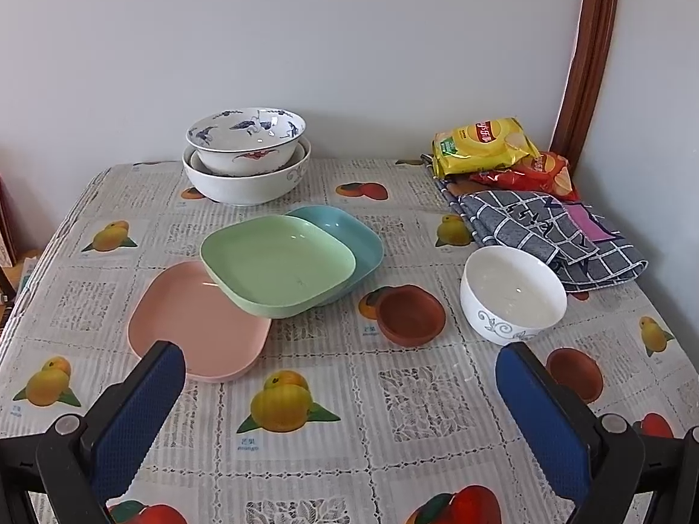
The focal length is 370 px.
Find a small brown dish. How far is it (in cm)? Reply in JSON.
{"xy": [409, 313], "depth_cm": 37.5}
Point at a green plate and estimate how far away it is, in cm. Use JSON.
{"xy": [278, 267], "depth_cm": 40.0}
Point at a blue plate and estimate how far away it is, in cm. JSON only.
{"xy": [335, 220], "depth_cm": 48.4}
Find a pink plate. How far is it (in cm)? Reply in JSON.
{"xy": [184, 308], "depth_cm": 36.8}
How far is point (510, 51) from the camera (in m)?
0.618
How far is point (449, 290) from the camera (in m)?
0.430
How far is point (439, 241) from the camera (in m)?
0.506
